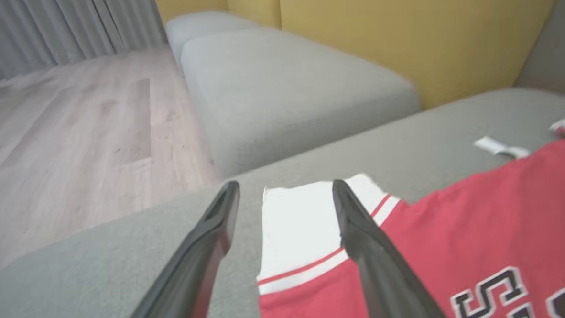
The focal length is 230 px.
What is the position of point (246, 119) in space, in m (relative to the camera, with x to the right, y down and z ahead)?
(-0.079, -0.087, 0.523)

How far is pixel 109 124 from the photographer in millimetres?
1324

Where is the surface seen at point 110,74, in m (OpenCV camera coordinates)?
(-1.558, -0.762, 2.102)

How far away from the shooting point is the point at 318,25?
1.066 meters

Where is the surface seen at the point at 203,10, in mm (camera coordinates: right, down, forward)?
(-762, -1438, 2288)

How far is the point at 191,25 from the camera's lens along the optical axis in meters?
1.597

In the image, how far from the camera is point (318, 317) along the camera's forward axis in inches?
6.72

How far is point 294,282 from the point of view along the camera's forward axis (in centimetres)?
19.3

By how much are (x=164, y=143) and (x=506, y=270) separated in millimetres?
1210

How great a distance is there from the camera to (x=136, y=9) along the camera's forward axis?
8.839 feet

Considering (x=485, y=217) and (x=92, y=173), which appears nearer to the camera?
(x=485, y=217)

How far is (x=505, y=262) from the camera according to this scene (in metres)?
0.184

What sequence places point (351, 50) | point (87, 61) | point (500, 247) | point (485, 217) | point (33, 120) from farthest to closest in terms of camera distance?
point (87, 61) > point (33, 120) > point (351, 50) > point (485, 217) > point (500, 247)

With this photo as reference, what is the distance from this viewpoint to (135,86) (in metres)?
1.785

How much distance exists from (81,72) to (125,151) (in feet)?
6.305

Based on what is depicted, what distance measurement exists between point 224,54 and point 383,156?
77.0 cm

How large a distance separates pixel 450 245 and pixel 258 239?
0.180 metres

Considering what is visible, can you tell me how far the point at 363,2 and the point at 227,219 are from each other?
95.6cm

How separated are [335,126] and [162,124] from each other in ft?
3.494

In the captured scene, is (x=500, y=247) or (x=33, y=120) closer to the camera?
(x=500, y=247)

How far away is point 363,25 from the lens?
82.7 cm

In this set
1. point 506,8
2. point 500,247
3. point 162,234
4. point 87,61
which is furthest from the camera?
point 87,61

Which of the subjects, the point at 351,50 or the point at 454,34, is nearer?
the point at 454,34
